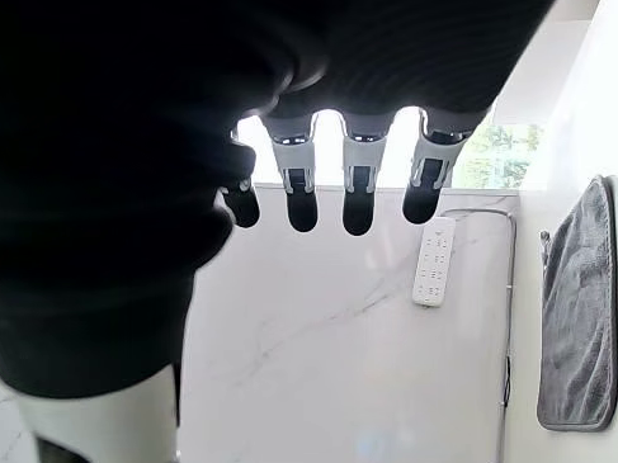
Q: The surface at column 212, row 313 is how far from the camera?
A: 1.010 m
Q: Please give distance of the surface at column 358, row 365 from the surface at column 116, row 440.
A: 0.884 m
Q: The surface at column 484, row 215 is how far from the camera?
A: 0.949 m
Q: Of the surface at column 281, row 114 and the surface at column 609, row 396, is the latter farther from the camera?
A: Yes
